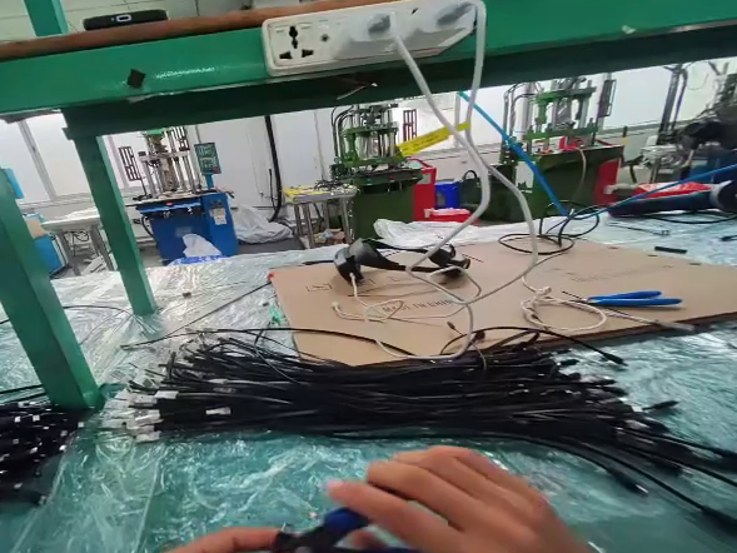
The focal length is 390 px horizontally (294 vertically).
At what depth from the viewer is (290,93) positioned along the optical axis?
1.850 feet

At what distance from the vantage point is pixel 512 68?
1.688 ft

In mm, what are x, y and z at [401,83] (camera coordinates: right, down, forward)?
(42, -387, 612)

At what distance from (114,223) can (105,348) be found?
30.4cm

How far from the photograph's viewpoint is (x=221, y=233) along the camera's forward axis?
3.433 m

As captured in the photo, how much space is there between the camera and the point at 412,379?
1.642ft

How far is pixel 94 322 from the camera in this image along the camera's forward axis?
70.8cm

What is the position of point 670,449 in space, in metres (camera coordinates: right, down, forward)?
(0.252, 0.203, 0.438)

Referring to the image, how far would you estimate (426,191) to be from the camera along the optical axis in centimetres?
395.2

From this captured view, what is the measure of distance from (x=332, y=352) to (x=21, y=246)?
42.9 cm

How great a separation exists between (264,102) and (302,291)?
481mm

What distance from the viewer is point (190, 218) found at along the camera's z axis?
11.282 ft

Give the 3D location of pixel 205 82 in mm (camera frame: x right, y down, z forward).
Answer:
(-152, -247, 337)

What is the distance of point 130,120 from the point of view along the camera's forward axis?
538mm

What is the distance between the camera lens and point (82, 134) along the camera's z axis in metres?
0.531
